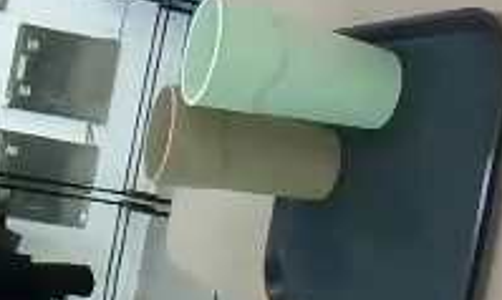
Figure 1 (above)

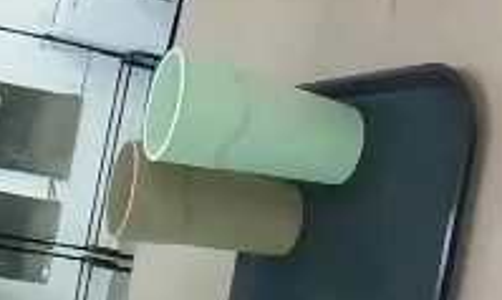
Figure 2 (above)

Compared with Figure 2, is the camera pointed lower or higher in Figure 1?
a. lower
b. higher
a
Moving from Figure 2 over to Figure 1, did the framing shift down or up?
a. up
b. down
b
